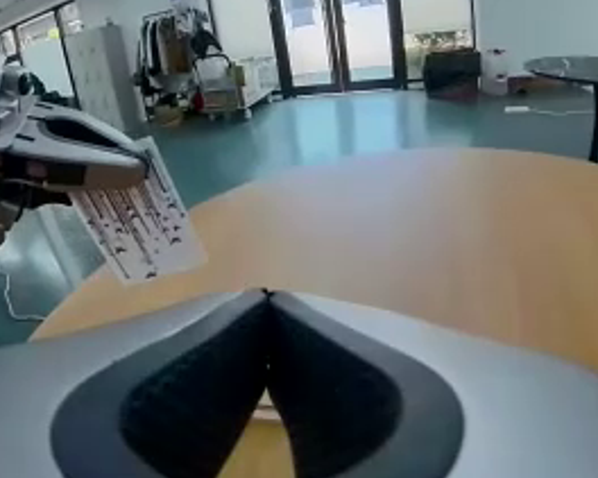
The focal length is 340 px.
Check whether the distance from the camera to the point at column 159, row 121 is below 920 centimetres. Yes.
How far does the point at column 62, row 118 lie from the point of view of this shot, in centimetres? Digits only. 22.7
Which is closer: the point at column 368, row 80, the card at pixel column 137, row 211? card at pixel column 137, row 211
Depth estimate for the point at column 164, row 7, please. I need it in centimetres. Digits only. 347.2
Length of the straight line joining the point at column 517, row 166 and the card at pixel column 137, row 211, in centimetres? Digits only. 58.4
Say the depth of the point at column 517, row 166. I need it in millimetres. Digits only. 535
